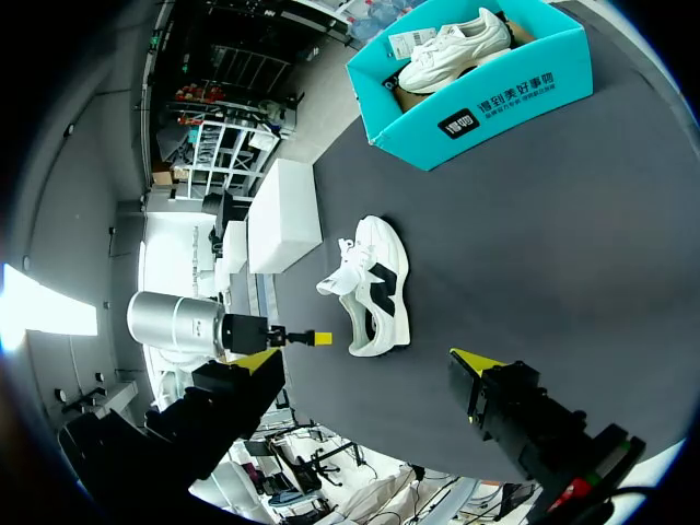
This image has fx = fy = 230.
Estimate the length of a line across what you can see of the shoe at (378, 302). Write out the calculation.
True size ≈ 24.6 cm
Edge pixels: (346, 240), (400, 345)
Size in pixels = √((400 - 346)² + (345 - 240)²) = 118 px
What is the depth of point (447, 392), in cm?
38.6
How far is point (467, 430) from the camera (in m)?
0.343
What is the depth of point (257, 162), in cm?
373.1
